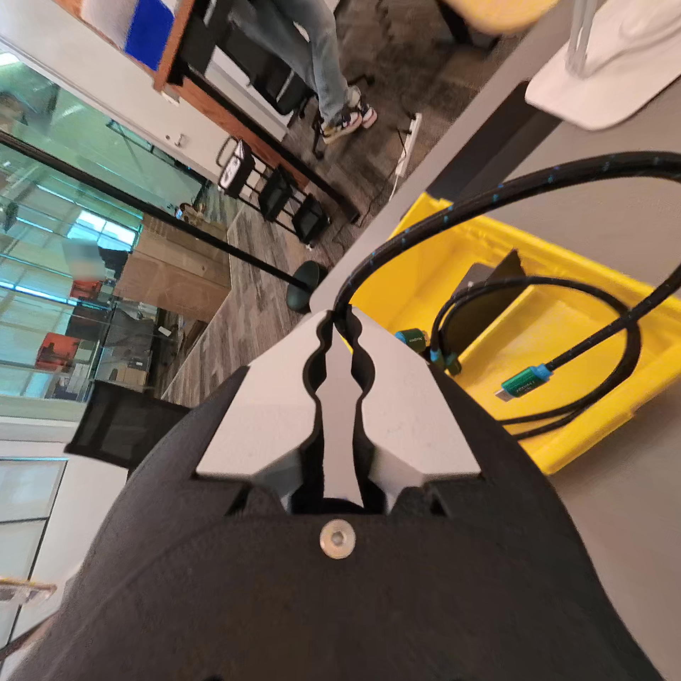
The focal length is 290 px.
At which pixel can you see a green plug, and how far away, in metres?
(521, 385), 0.206 metres

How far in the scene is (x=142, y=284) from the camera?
2.864 m

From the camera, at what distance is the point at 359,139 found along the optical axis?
211.8 cm

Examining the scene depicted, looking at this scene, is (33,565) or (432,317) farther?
(33,565)

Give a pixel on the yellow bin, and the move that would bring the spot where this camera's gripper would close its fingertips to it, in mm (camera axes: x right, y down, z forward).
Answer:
[479, 236], offset (159, -104, 176)

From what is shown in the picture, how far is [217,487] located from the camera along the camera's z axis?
61 millimetres

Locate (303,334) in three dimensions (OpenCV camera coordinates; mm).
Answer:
(-14, -2, 111)

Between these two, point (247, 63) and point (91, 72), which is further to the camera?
point (91, 72)

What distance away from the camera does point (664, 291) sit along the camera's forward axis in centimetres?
13.6

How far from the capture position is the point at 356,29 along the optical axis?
2705 mm

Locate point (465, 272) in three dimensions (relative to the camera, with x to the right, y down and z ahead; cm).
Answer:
(17.6, -9.5, 40.1)

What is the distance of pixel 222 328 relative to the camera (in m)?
3.107

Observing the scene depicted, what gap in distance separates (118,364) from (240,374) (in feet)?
17.598

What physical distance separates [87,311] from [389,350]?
5.879 meters

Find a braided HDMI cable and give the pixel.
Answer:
(479, 191)

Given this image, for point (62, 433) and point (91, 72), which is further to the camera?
point (62, 433)

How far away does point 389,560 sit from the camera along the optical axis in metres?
0.047

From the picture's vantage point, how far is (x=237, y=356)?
2.634 metres

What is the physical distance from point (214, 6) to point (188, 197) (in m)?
4.037

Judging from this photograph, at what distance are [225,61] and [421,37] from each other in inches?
80.29
